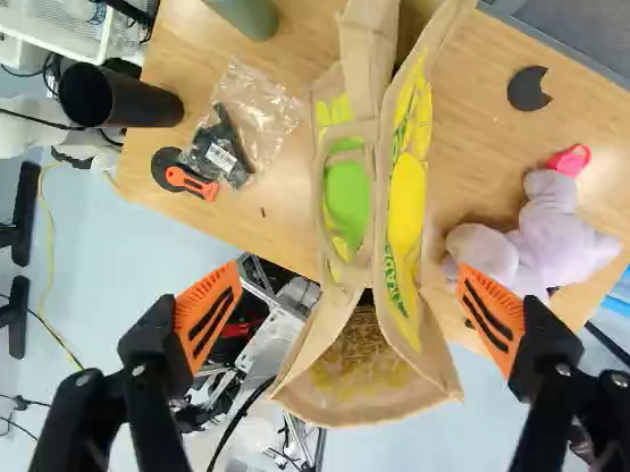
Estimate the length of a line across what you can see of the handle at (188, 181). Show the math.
Real size ≈ 10.4 cm
Endpoints: (166, 172), (216, 193)
Size in the image = √((216 - 166)² + (193 - 172)²) = 54 px
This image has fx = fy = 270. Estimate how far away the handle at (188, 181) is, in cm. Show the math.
Distance = focal length × real size / size in the image = 270 × 10.4 / 54 = 52.0 cm
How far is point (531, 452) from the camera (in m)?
0.078
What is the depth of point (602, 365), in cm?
140.4
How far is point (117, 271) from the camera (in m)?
1.411
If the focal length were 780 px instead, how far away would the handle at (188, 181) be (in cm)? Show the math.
Distance = focal length × real size / size in the image = 780 × 10.4 / 54 = 150.2 cm
